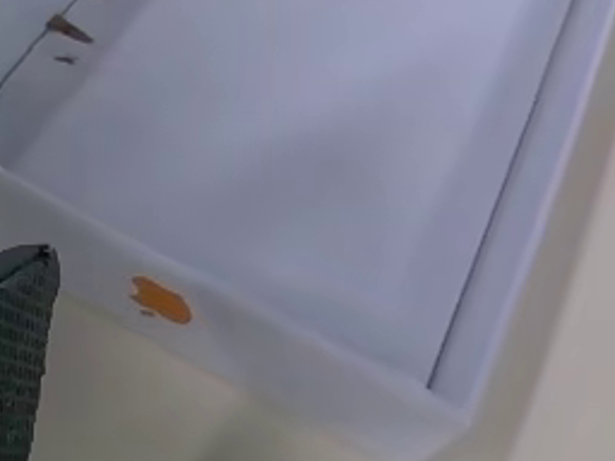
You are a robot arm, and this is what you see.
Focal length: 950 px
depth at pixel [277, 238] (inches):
7.3
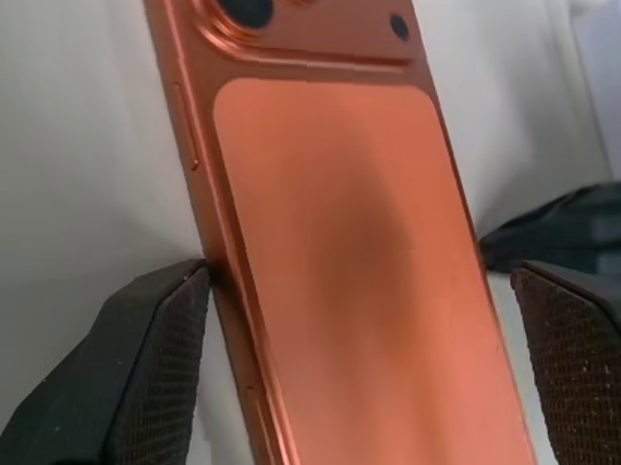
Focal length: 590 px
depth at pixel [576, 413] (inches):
3.2
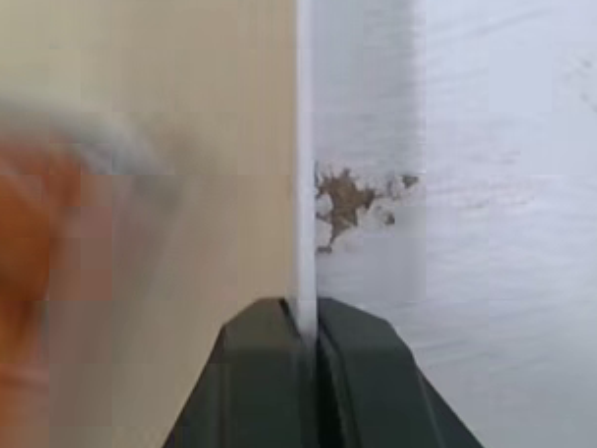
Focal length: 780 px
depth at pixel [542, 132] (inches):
5.0
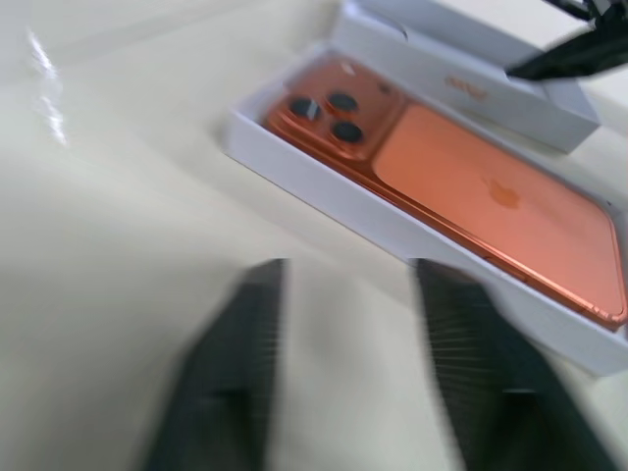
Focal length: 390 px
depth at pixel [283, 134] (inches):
5.8
